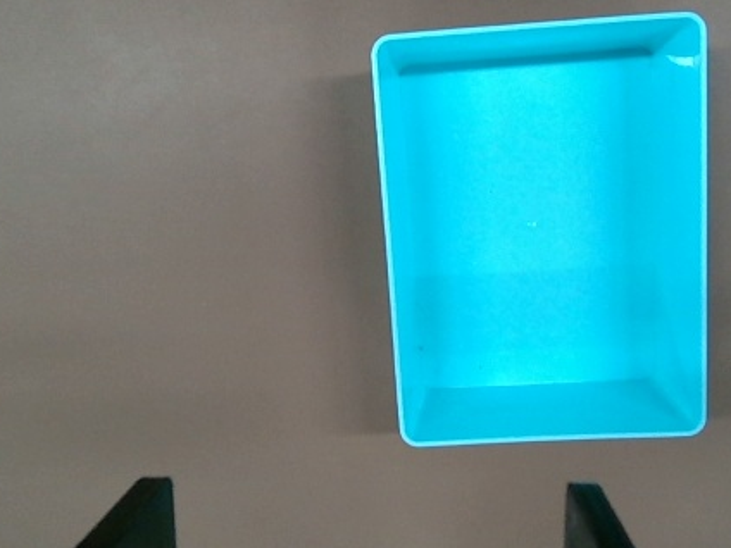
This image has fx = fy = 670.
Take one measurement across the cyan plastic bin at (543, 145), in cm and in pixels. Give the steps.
Actual size ≈ 32.9 cm
Edges: (538, 24), (554, 440)
Size in the image = sqrt((554 - 538)^2 + (440 - 24)^2) = 416 px
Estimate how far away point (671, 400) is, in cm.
57.7
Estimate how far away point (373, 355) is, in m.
0.642
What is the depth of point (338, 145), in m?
0.612
